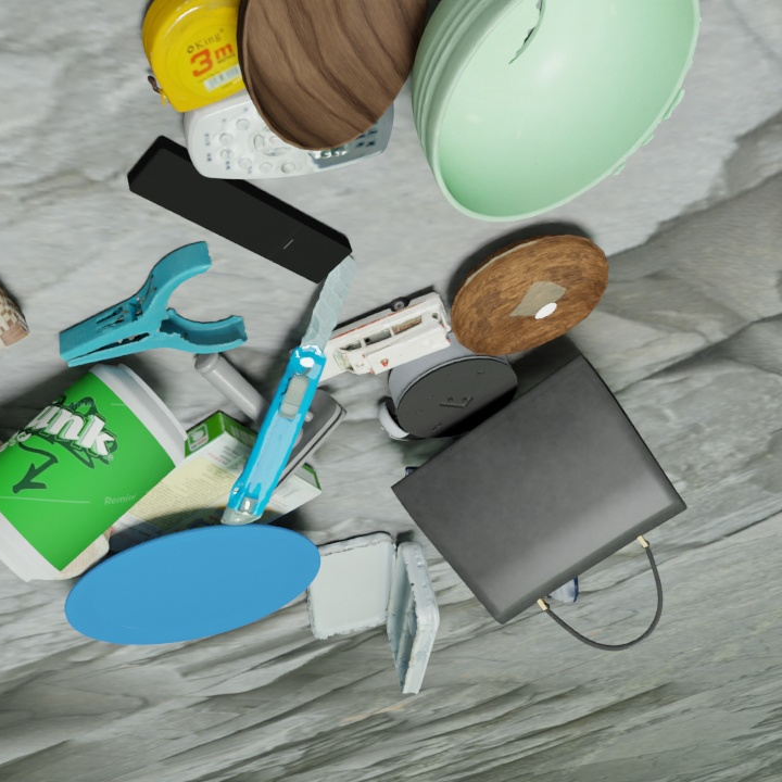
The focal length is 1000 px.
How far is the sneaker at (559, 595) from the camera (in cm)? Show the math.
Edge pixels: (406, 475), (578, 596)
Real size parallel to the image plane ≈ 19.7 cm
Apparent size = √((578 - 406)² + (596 - 475)²) = 210 px
Depth = focal length × real size / apparent size = 1000 × 19.7 / 210 = 93.8 cm
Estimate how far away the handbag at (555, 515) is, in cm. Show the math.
Edge pixels: (482, 421), (655, 629)
Real size parallel to the image plane ≈ 20.6 cm
Apparent size = √((655 - 482)² + (629 - 421)²) = 271 px
Depth = focal length × real size / apparent size = 1000 × 20.6 / 271 = 76.0 cm
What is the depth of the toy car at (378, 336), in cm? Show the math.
Edge pixels: (322, 374), (450, 323)
Real size parallel to the image plane ≈ 9.7 cm
Apparent size = √((450 - 322)² + (374 - 323)²) = 138 px
Depth = focal length × real size / apparent size = 1000 × 9.7 / 138 = 70.3 cm
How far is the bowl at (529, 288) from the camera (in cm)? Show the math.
Edge pixels: (452, 331), (607, 258)
Real size parallel to the image plane ≈ 11.9 cm
Apparent size = √((607 - 452)² + (331 - 258)²) = 171 px
Depth = focal length × real size / apparent size = 1000 × 11.9 / 171 = 69.6 cm
